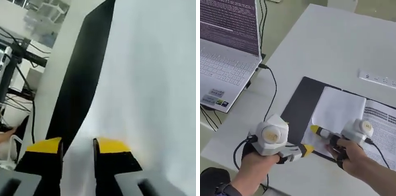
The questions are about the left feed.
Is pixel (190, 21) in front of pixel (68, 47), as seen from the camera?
yes

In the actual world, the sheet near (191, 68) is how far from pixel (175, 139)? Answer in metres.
0.045

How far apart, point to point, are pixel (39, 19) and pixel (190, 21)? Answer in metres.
3.615

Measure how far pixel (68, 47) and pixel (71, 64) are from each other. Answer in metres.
0.076

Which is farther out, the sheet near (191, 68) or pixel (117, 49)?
pixel (117, 49)

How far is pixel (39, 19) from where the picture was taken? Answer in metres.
2.834

